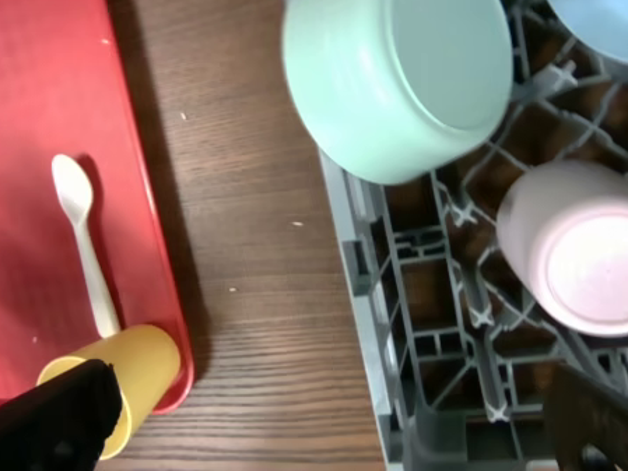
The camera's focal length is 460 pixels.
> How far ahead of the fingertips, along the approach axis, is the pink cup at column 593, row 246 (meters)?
0.083 m from the fingertips.
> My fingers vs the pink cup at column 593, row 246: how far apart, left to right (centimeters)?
My estimate is 10.3 cm to the right.
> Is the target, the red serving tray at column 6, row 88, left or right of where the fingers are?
Confirmed: left.
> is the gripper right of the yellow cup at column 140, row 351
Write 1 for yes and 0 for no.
1
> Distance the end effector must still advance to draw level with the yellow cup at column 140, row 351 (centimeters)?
About 19.4 cm.
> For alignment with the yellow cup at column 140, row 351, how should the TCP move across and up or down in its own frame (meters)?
Shift 0.141 m to the left and 0.160 m down.
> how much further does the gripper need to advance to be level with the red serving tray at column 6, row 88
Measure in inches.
Estimated 12.2 in.
